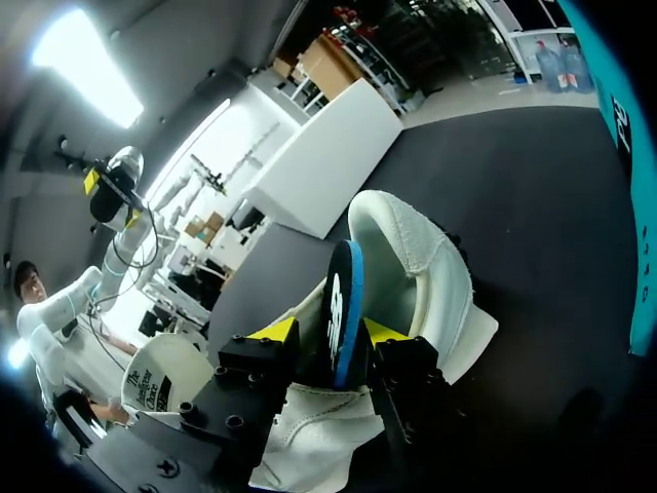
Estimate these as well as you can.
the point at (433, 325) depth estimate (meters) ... 0.090
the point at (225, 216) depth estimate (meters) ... 4.076
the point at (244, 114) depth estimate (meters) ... 4.085
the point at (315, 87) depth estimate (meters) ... 3.760
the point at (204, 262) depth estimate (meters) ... 3.987
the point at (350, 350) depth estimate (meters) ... 0.086
